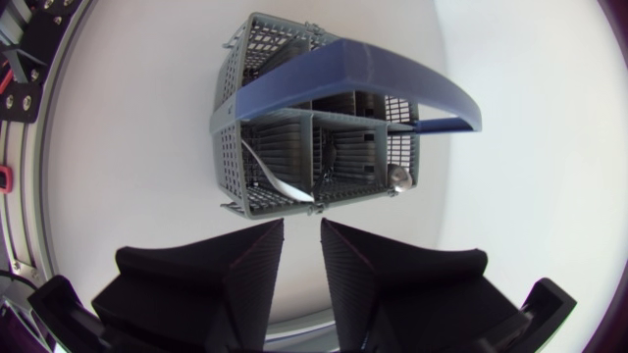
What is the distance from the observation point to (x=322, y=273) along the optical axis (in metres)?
0.336

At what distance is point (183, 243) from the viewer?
219 millimetres

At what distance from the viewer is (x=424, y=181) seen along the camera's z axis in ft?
1.670

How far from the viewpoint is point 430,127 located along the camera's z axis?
23.5cm

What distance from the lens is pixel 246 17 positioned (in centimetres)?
24.3

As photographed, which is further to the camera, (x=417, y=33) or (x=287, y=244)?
(x=417, y=33)

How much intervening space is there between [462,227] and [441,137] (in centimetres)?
29.0

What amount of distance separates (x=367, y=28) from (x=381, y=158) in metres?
0.300

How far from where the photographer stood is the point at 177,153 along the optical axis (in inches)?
8.43

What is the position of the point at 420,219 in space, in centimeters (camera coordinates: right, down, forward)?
(30.0, 14.1, 51.5)

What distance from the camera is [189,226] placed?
0.736 ft

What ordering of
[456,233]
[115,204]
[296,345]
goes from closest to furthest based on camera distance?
[115,204] < [296,345] < [456,233]

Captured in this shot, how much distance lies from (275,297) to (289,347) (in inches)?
4.87

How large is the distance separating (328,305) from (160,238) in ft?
1.007

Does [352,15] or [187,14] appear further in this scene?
[352,15]

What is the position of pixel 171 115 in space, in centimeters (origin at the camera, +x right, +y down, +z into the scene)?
(-14.6, -5.4, 20.8)

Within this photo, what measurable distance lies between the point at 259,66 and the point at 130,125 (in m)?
0.159

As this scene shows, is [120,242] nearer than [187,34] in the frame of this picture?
Yes

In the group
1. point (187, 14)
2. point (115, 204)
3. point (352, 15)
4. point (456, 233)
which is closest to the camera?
point (115, 204)

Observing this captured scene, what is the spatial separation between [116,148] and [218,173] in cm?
12.2

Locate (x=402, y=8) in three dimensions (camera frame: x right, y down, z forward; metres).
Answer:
(0.269, -0.432, 0.458)

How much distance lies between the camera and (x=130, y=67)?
0.565 ft

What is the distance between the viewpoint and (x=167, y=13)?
0.185 meters
